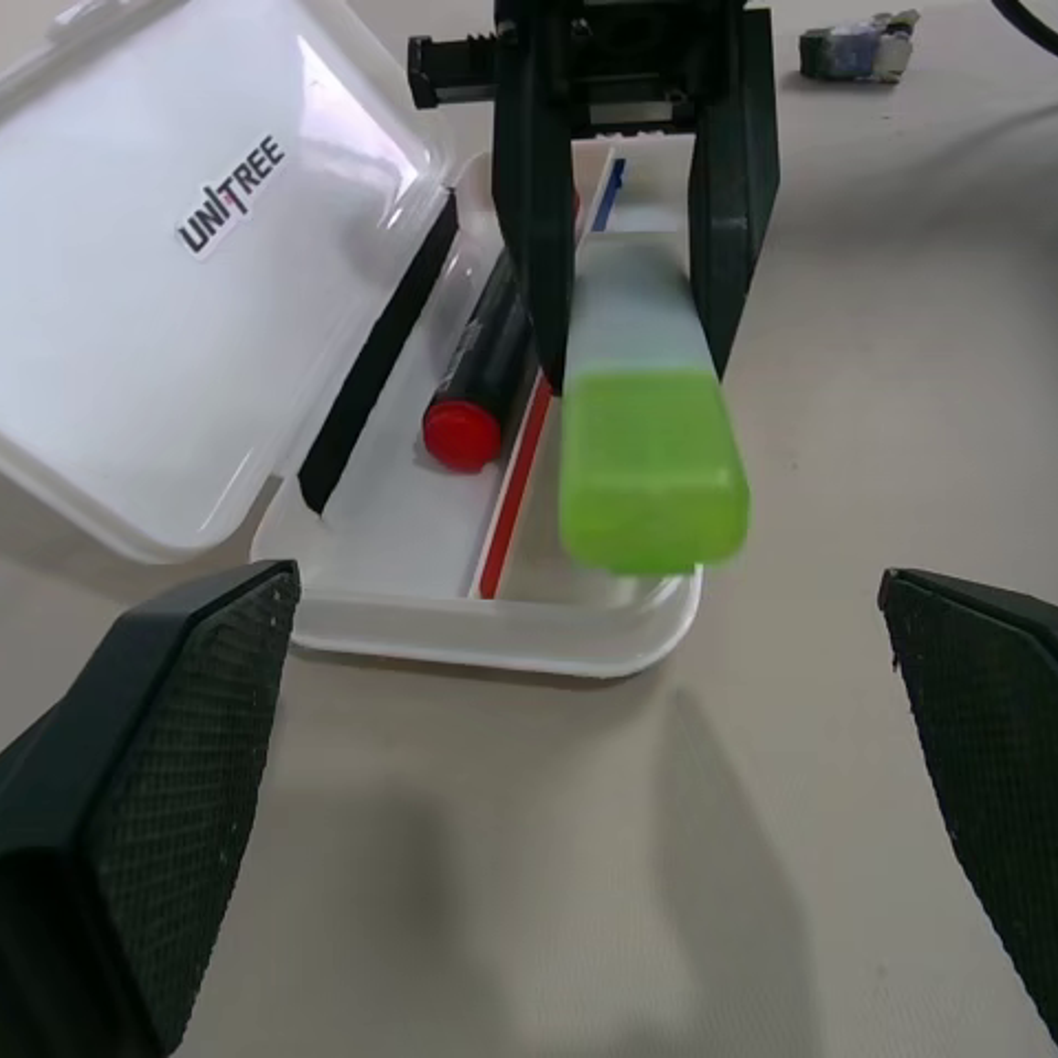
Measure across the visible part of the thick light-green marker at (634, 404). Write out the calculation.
Physical size ≈ 2.5 cm
Edge pixels: (563, 404), (724, 404)
Size in pixels = 724 − 563 = 161 px
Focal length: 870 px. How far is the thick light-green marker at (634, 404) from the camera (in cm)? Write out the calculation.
Depth = focal length × physical size / size in pixels = 870 × 2.5 / 161 = 13.5 cm
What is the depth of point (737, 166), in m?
0.159
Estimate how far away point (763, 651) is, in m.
0.157
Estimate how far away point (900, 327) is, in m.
0.214
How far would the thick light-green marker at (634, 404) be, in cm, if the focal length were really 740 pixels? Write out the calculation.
Depth = focal length × physical size / size in pixels = 740 × 2.5 / 161 = 11.5 cm
